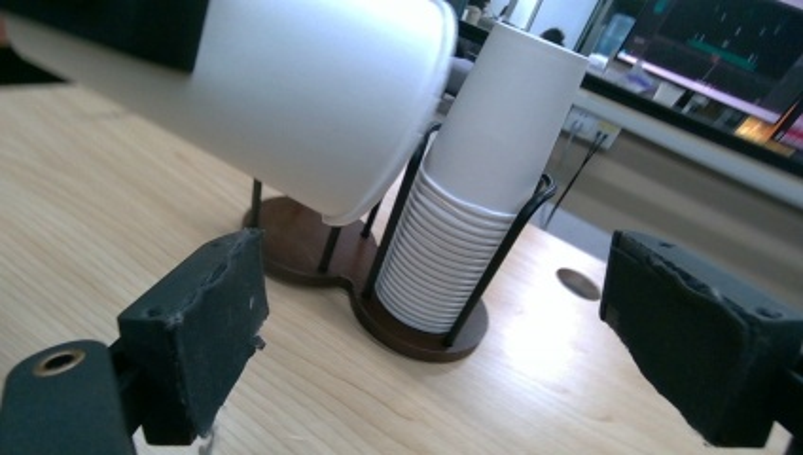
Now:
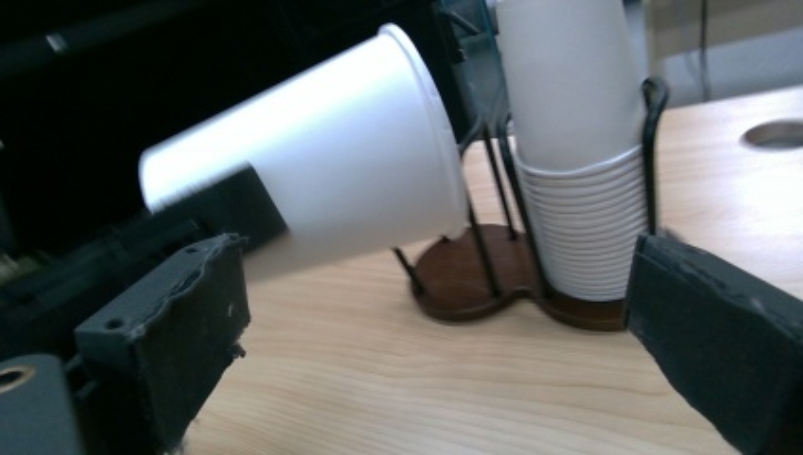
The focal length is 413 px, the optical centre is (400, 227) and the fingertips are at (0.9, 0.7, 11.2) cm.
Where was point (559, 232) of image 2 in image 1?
[413, 245]
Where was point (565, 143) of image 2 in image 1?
[466, 174]
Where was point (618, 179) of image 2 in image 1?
[485, 230]
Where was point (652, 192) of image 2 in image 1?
[499, 261]
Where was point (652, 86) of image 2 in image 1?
[546, 181]
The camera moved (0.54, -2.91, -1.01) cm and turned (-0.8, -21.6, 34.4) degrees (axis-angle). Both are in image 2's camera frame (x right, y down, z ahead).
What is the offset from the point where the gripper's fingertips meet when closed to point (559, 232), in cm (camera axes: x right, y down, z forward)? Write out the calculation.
In image 1: (413, 245)
Lens distortion: small
Without the rotation = (413, 245) rotated by (0.8, 21.6, -34.4) degrees = (576, 181)
Parallax in y = 181 − 232 = -51 px
Pixels from centre = 181 − 227 = -46 px
Depth = (focal length × move down − pixels from centre × move ahead) ÷ parallax = (413 × (-2.91) − (-46) × (-1.01)) ÷ (-51) = (-1201.83 − 46.46) ÷ (-51) = -1248.29 ÷ (-51) = 24.5 cm
Right of the camera = (x − centre x) × depth ÷ focal length = (559 − 400) × 24.5 ÷ 413 = 9.4 cm
Down from the camera = (y − centre y) × depth ÷ focal length = (232 − 227) × 24.5 ÷ 413 = 0.3 cm
From the fingertips = (right, down, depth) − fingertips = (9.4, 0.3, 24.5) − (0.9, 0.7, 11.2) = (8.5, -0.4, 13.3) cm
Between the fingers? no
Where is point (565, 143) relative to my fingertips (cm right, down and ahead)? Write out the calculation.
In image 1: (466, 174)
Lens distortion: small
Without the rotation = (466, 174) rotated by (0.8, 21.6, -34.4) degrees = (582, 80)
Parallax in y = 80 − 143 = -63 px
Pixels from centre = 80 − 227 = -147 px
Depth = (focal length × move down − pixels from centre × move ahead) ÷ parallax = (413 × (-2.91) − (-147) × (-1.01)) ÷ (-63) = (-1201.83 − 148.47) ÷ (-63) = -1350.3 ÷ (-63) = 21.4 cm
Right of the camera = (x − centre x) × depth ÷ focal length = (565 − 400) × 21.4 ÷ 413 = 8.5 cm
Down from the camera = (y − centre y) × depth ÷ focal length = (143 − 227) × 21.4 ÷ 413 = -4.4 cm
From the fingertips = (right, down, depth) − fingertips = (8.5, -4.4, 21.4) − (0.9, 0.7, 11.2) = (7.6, -5.1, 10.2) cm
Between the fingers? no
